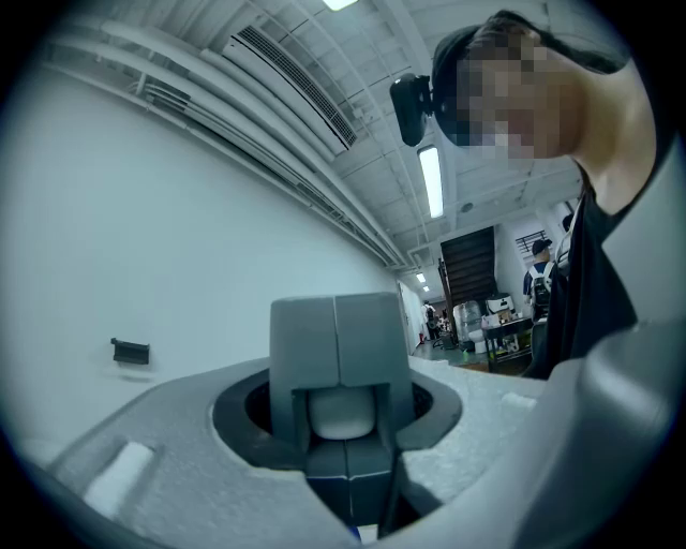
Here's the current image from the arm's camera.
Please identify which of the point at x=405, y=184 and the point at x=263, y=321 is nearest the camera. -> The point at x=263, y=321.
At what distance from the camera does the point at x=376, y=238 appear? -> About 2555mm.
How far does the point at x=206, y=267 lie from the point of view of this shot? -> About 797mm.
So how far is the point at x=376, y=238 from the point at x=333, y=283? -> About 1187mm.
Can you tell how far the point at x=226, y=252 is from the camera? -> About 929mm.
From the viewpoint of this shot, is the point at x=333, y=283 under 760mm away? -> No.
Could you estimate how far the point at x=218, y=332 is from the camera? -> About 752mm.
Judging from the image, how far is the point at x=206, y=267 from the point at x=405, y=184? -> About 2338mm.
